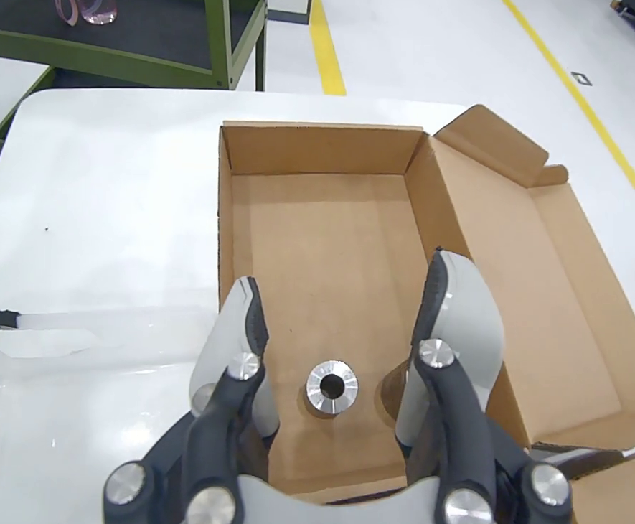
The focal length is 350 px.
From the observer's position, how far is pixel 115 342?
251 mm

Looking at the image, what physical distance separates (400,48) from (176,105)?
64.07 inches

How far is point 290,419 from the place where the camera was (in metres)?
0.28

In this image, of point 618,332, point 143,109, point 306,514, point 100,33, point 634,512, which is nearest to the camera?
point 306,514

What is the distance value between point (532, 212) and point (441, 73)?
4.951 feet

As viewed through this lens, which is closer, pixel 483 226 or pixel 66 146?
pixel 483 226

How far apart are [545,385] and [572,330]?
0.404 ft

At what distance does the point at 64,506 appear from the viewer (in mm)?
246

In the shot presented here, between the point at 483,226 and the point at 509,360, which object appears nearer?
the point at 509,360

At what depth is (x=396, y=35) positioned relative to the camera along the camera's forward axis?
174.9 cm

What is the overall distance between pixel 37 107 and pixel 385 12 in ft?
6.49

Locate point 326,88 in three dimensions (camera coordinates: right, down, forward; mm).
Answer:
(34, -725, 1460)

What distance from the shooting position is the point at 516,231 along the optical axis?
368mm

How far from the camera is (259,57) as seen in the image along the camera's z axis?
995 mm

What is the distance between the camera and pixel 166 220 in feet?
1.20

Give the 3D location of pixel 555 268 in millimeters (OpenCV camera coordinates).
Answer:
(290, 7, 386)

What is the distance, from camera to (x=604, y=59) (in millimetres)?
2052

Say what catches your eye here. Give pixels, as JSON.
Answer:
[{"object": "metal ring", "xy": [331, 387]}]
